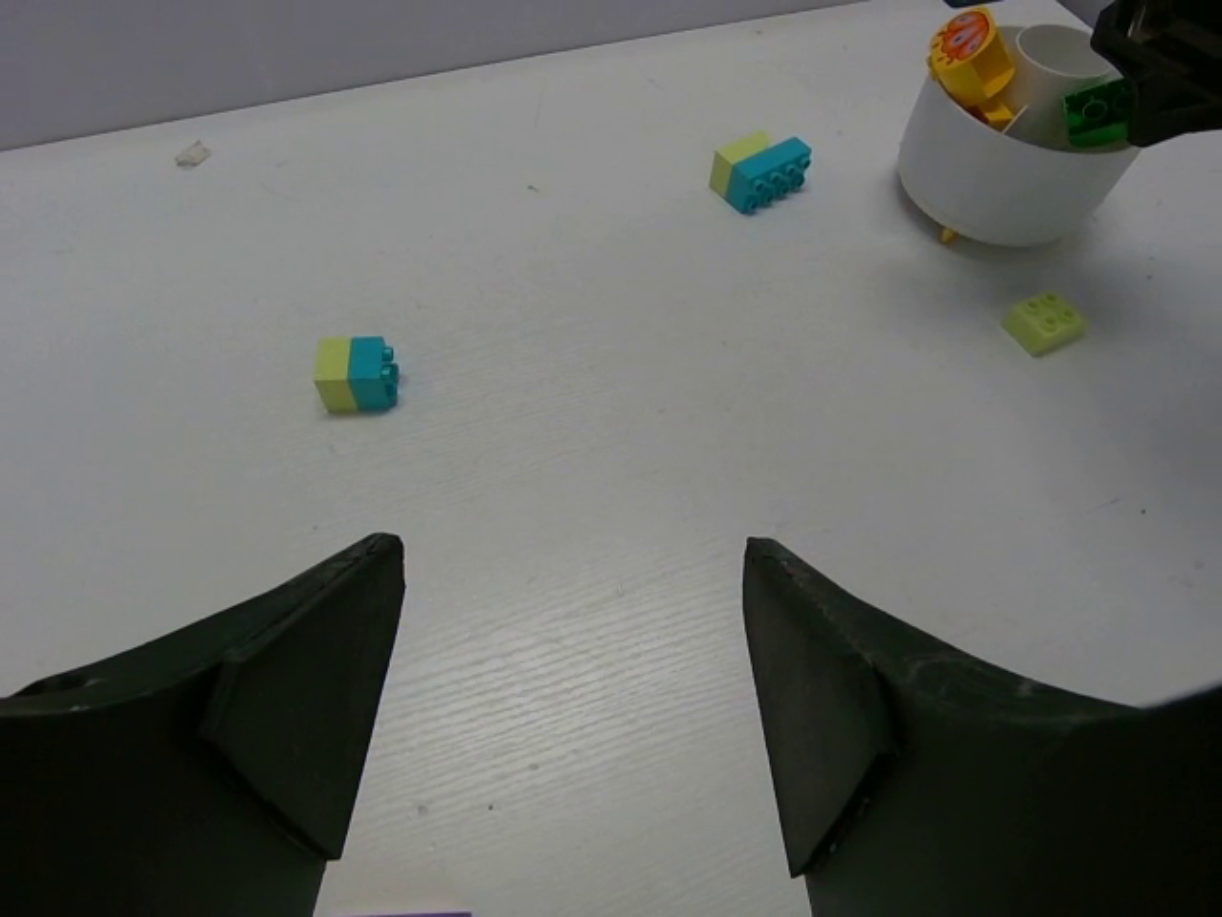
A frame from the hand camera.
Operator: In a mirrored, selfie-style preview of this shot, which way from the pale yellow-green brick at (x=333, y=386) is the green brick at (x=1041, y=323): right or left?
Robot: left
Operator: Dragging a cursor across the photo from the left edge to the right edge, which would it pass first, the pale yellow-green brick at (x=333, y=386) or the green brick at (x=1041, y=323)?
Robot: the pale yellow-green brick
